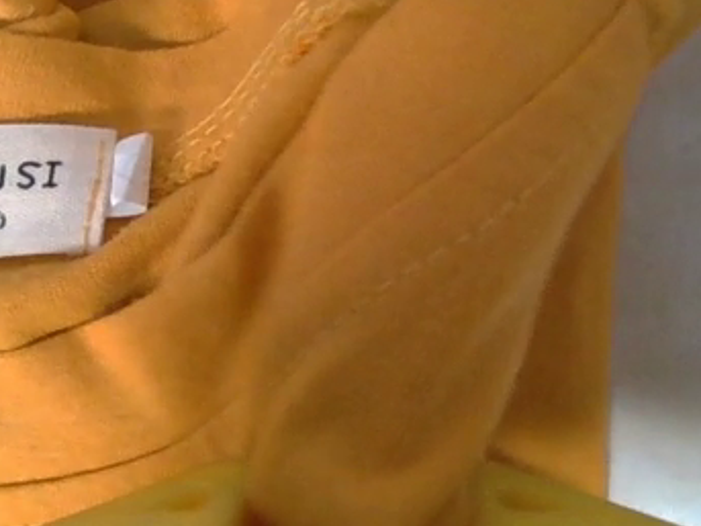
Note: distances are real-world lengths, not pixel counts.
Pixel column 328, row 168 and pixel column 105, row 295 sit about 3.9 centimetres from each other.
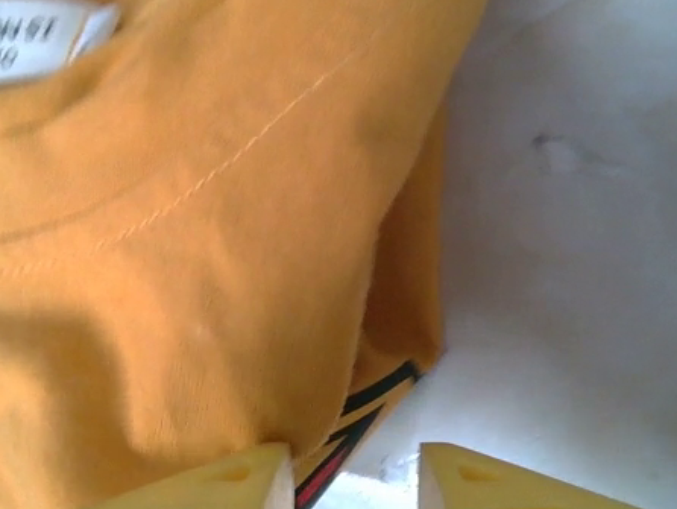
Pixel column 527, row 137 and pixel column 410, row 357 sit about 5.0 centimetres from each other.
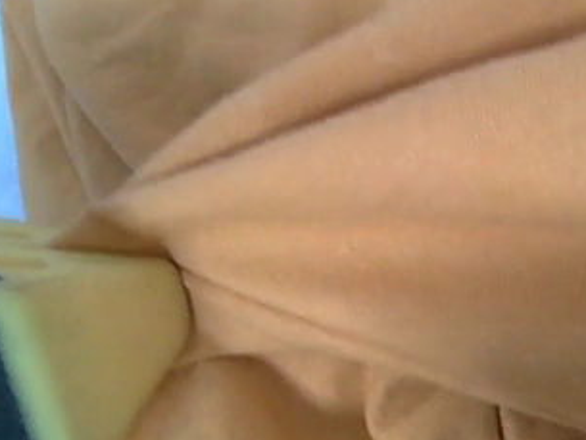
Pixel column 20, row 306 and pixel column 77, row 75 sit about 10.1 centimetres from each other.
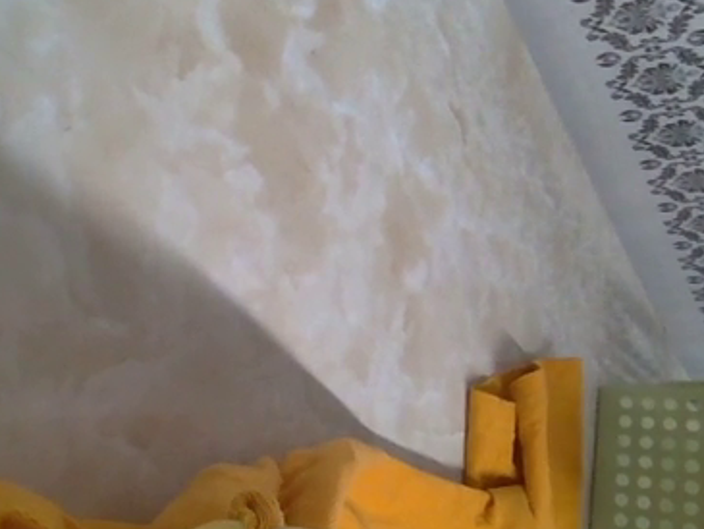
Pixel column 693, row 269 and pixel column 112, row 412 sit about 64.3 centimetres from each other.
